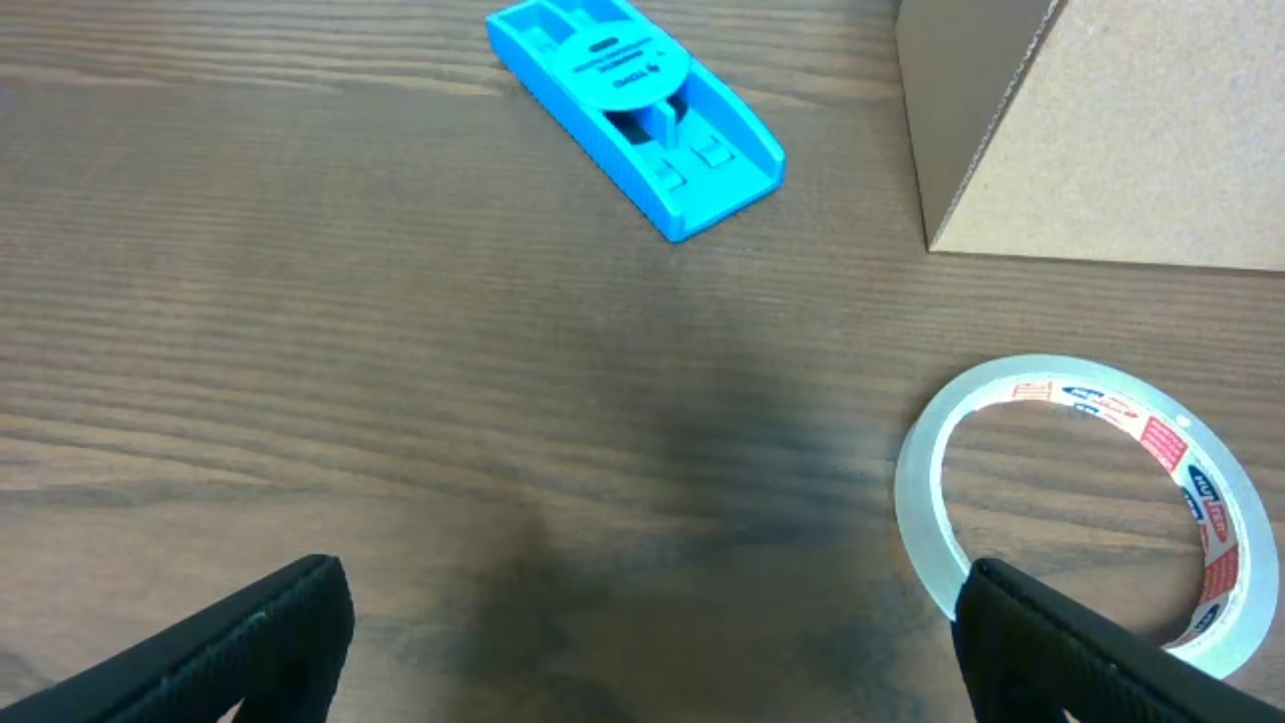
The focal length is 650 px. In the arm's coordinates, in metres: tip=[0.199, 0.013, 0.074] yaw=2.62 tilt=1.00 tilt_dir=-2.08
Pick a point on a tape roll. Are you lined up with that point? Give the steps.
Tape roll: at (1073, 382)
Going straight down, the gripper lands at: (650, 663)
Offset right in the image ≈ 0.126 m
Offset up in the image ≈ 0.076 m
Image right, in the arm's axes = (cos(yaw), sin(yaw)) = (cos(2.62), sin(2.62)) = (-0.867, 0.498)
Image up, in the arm's axes = (-sin(yaw), cos(yaw)) = (-0.498, -0.867)
Move = offset right × image right + offset up × image up = 0.126 × (-0.867, 0.498) + 0.076 × (-0.498, -0.867) = (-0.147, -0.003) m
New position = tip + move = (0.199, 0.013) + (-0.147, -0.003) = (0.052, 0.010) m
Length of the move = √((-0.147)² + (-0.003)²) = 0.147 m
Lined up (within 0.02 m)? 0.147 ≥ 0.02, so no
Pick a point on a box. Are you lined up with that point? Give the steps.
Box: at (1095, 107)
Going straight down, the gripper lands at: (650, 663)
Offset right in the image ≈ 0.119 m
Offset up in the image ≈ 0.128 m
Image right, in the arm's axes = (cos(yaw), sin(yaw)) = (cos(2.62), sin(2.62)) = (-0.867, 0.498)
Image up, in the arm's axes = (-sin(yaw), cos(yaw)) = (-0.498, -0.867)
Move = offset right × image right + offset up × image up = 0.119 × (-0.867, 0.498) + 0.128 × (-0.498, -0.867) = (-0.167, -0.052) m
New position = tip + move = (0.199, 0.013) + (-0.167, -0.052) = (0.032, -0.039) m
Length of the move = √((-0.167)² + (-0.052)²) = 0.175 m
Lined up (within 0.02 m)? 0.175 ≥ 0.02, so no
